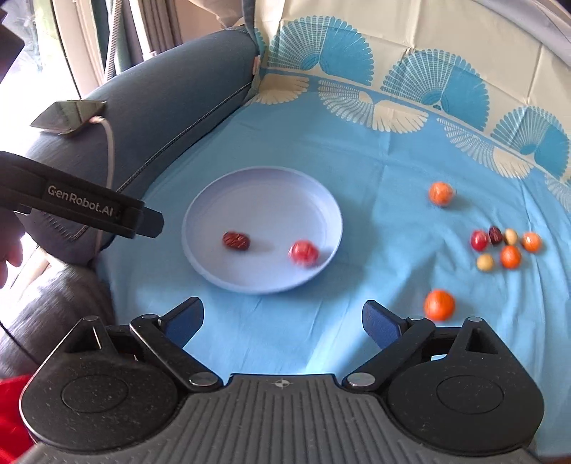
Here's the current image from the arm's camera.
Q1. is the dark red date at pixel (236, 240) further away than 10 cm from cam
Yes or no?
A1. yes

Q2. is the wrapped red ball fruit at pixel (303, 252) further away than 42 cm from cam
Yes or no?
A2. no

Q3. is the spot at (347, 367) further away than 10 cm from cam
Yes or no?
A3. yes

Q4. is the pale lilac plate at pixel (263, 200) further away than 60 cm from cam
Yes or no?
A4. no

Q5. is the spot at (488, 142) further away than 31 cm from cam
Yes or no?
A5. yes

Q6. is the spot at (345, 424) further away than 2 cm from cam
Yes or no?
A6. yes

